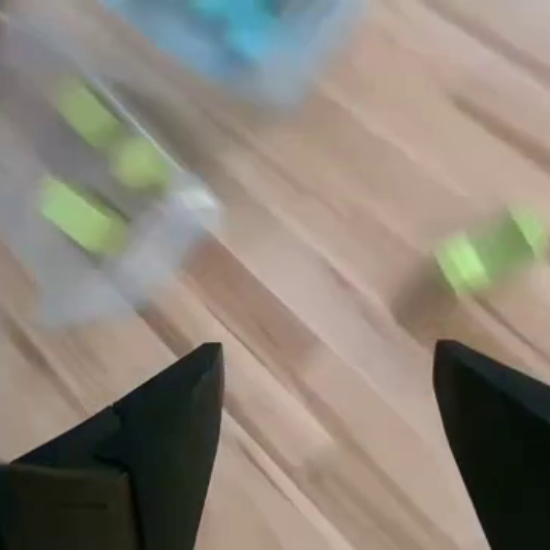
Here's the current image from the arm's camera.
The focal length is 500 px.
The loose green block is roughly 4 cm across.
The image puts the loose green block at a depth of 31 cm.
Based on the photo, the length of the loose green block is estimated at 6 cm.
